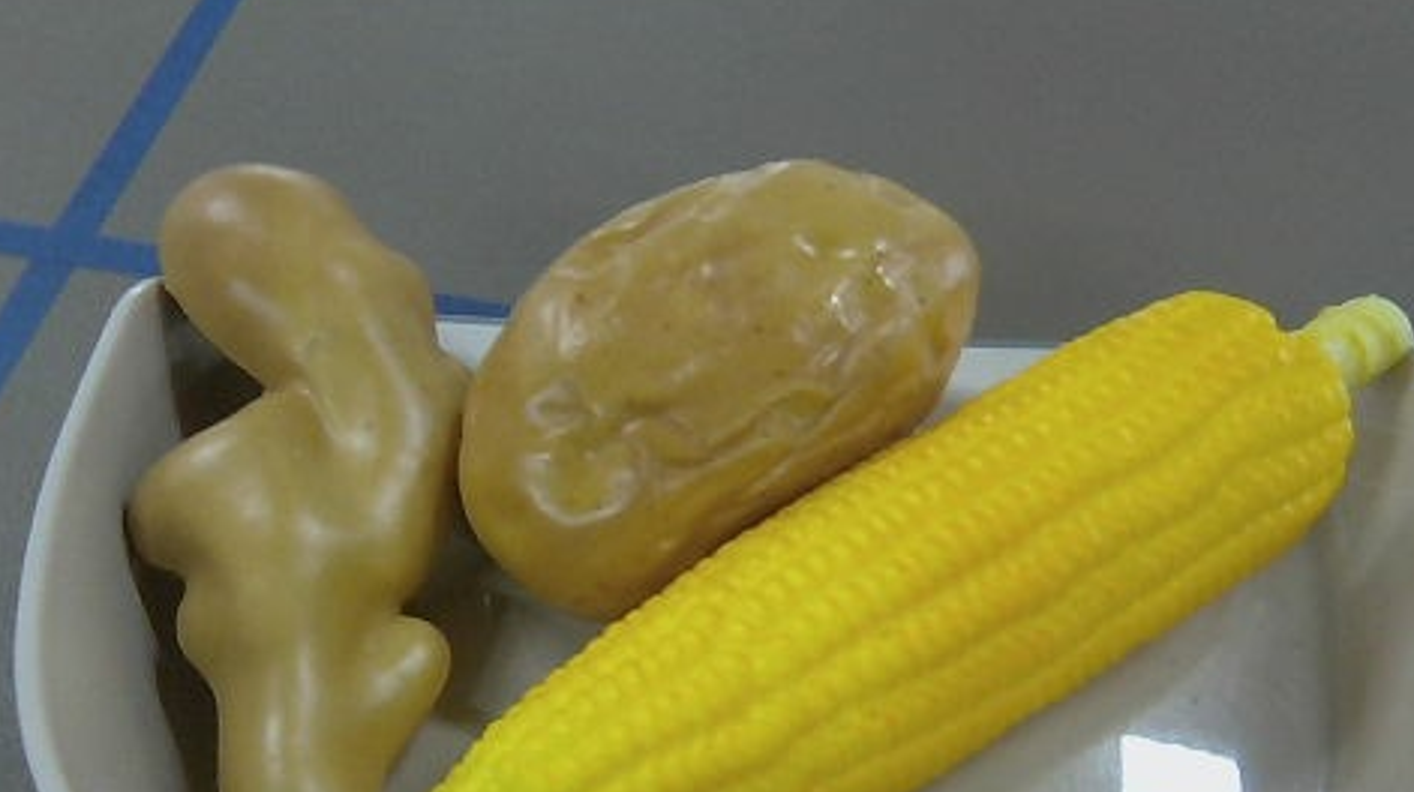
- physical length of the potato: 9 cm
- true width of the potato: 5 cm
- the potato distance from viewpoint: 21 cm
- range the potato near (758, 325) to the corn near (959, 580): 5 cm
